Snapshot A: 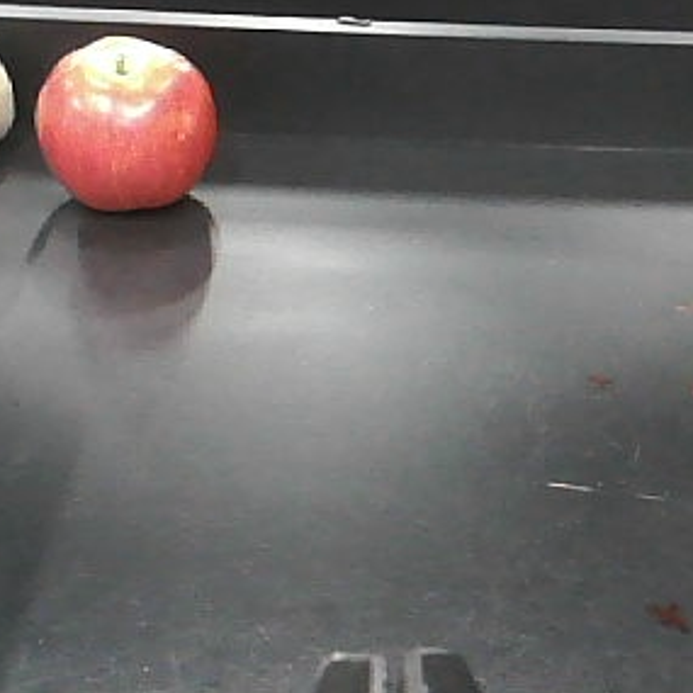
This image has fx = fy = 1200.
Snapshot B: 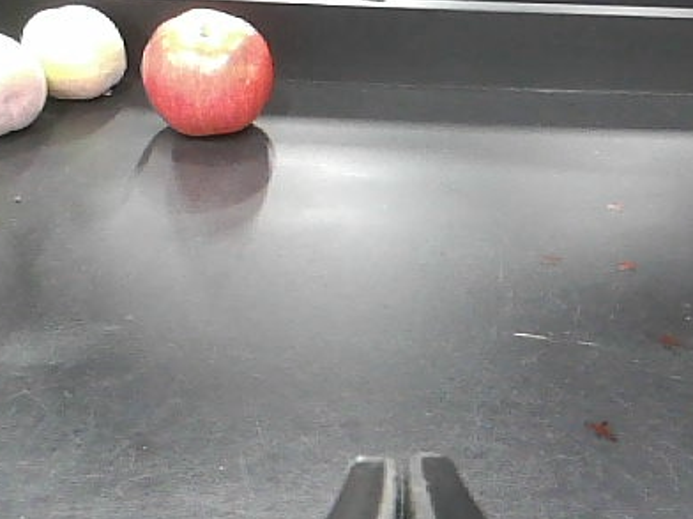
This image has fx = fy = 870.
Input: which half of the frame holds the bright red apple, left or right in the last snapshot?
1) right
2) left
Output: 2)
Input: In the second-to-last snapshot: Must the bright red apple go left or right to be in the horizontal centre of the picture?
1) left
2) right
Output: 2)
